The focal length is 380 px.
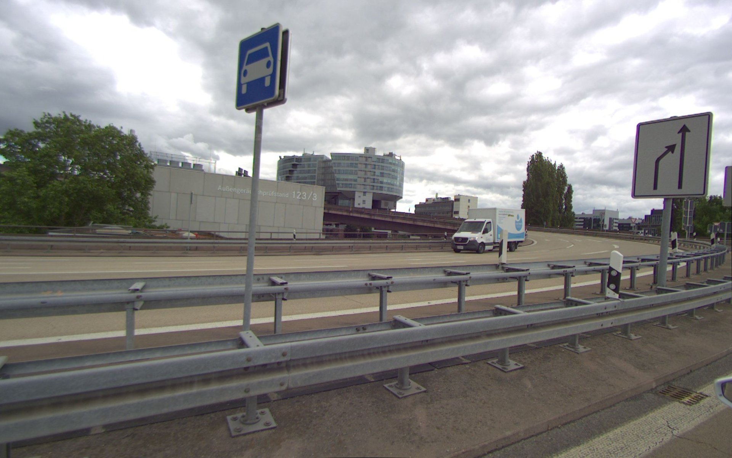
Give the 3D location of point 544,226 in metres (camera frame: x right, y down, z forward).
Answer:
(32.62, -0.88, 69.58)

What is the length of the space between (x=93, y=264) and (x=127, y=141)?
1636 inches

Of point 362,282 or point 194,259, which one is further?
point 194,259

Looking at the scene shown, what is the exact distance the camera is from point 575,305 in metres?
4.04

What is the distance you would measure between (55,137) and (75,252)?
1410 inches

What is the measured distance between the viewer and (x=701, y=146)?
745 cm

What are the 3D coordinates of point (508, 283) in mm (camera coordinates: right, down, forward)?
(3277, 1159, 8794)

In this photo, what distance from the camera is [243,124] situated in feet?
10.7

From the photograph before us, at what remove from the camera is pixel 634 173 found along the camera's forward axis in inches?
326

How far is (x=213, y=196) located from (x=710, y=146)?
6806cm

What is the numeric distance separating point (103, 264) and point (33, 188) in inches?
1513

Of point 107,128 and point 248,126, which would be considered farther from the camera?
point 107,128

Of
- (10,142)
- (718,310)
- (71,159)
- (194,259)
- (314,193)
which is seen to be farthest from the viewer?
(314,193)

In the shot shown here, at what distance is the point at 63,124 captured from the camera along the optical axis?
138 feet

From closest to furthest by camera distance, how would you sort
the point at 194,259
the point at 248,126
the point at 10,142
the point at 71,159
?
the point at 248,126 < the point at 194,259 < the point at 10,142 < the point at 71,159

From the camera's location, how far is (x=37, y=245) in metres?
16.9

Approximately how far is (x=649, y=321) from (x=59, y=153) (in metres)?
56.9

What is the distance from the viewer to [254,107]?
3211 millimetres

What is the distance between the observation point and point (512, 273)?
6204mm

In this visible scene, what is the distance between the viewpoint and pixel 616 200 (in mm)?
4559

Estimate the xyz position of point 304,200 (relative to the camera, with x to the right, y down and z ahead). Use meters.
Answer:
(-12.69, -5.90, 73.67)

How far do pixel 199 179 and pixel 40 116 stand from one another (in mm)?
23546

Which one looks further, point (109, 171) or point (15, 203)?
point (109, 171)
